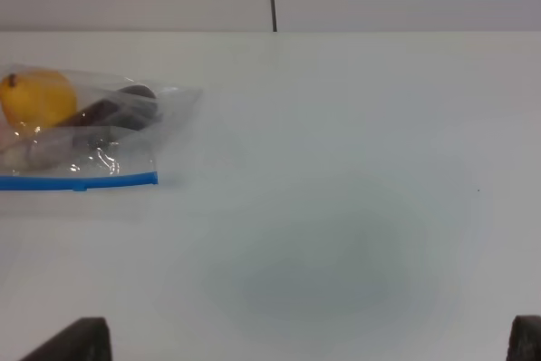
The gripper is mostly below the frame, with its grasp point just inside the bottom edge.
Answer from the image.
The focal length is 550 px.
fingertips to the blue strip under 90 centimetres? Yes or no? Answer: yes
